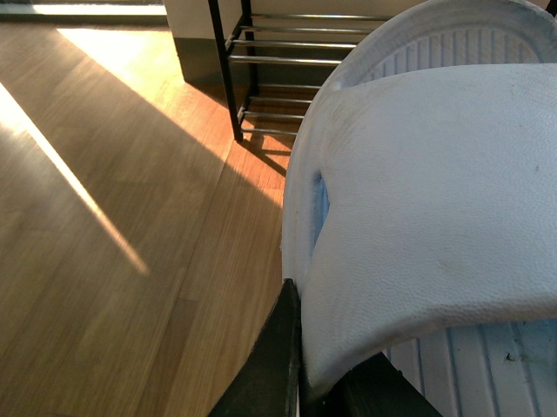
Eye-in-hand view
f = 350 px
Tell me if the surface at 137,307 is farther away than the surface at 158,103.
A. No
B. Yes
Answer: A
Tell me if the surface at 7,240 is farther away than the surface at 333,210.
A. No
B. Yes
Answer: B
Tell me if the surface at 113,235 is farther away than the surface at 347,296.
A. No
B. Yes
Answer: B
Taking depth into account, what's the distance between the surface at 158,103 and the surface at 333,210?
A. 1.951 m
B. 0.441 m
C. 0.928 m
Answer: C
